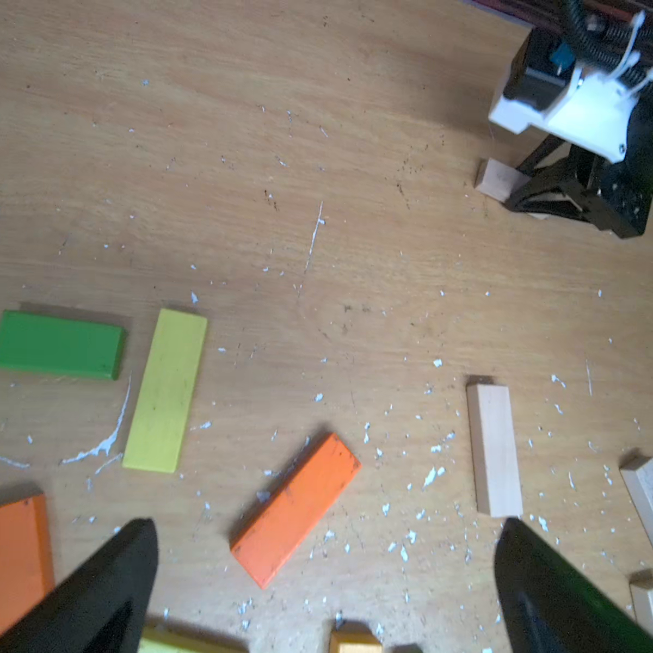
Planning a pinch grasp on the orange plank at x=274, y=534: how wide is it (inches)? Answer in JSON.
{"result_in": 1.2}
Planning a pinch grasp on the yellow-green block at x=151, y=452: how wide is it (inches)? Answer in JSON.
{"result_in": 1.2}
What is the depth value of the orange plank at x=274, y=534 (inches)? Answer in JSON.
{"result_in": 8.6}
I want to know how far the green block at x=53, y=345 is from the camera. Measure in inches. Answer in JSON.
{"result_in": 8.1}
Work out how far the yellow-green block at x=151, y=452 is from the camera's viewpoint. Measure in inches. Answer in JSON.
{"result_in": 8.2}
